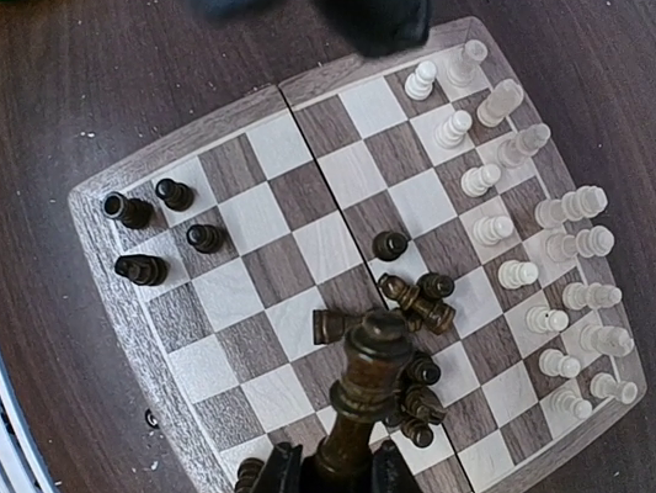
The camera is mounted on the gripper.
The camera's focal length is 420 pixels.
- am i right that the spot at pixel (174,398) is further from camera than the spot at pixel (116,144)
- No.
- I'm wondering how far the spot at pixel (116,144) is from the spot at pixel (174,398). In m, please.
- 0.162 meters.
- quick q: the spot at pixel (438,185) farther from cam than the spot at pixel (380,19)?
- Yes.
